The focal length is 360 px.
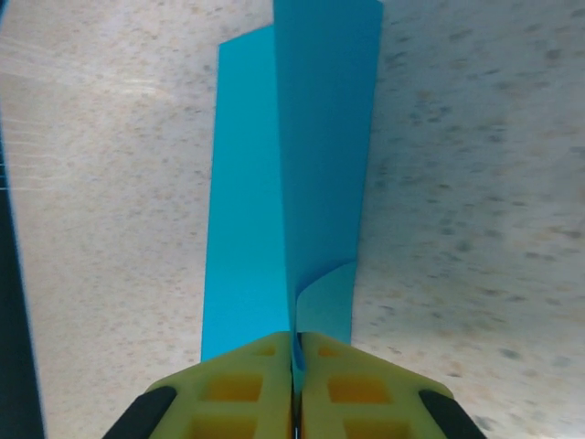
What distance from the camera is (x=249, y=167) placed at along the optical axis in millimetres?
162

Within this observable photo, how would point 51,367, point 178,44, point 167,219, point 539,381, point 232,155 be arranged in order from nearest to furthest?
point 539,381 < point 232,155 < point 178,44 < point 167,219 < point 51,367

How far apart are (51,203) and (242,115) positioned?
31.3 cm

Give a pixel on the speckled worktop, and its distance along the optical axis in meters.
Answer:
[475, 229], 0.114 meters

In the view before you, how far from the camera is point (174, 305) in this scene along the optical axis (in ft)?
0.757

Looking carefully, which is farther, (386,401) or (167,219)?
(167,219)

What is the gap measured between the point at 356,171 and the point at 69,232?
0.321m

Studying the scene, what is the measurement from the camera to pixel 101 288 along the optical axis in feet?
0.998

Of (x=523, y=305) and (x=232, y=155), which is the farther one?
(x=232, y=155)

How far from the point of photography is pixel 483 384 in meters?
0.115

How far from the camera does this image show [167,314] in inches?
9.32

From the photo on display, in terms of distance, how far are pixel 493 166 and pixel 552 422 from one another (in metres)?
0.077

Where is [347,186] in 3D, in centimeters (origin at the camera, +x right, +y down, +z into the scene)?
(2.0, -1.2, 12.8)

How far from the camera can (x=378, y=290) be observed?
0.137 metres

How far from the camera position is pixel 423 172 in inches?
4.84

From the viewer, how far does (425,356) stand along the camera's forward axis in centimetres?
12.7

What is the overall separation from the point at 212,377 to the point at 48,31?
1.364 feet

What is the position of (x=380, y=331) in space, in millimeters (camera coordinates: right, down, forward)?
(34, 44, 137)
